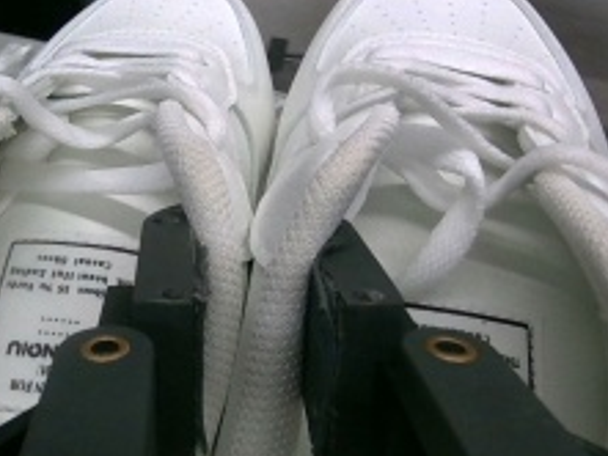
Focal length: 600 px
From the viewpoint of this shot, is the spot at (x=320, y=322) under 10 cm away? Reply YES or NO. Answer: YES.
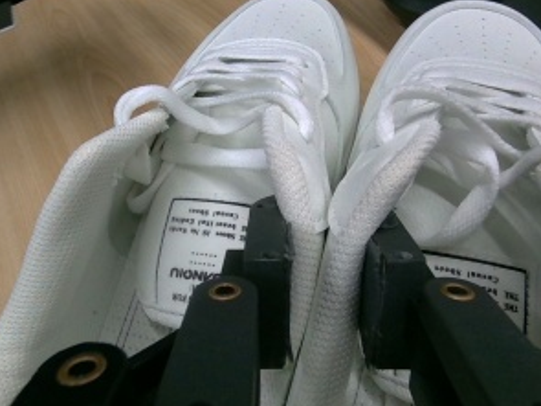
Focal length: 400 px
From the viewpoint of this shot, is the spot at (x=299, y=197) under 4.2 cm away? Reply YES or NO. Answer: NO.
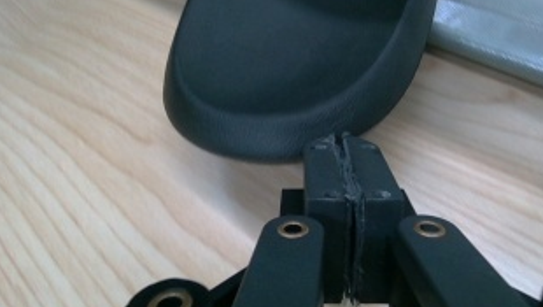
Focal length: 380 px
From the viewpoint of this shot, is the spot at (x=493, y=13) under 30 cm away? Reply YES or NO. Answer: YES.
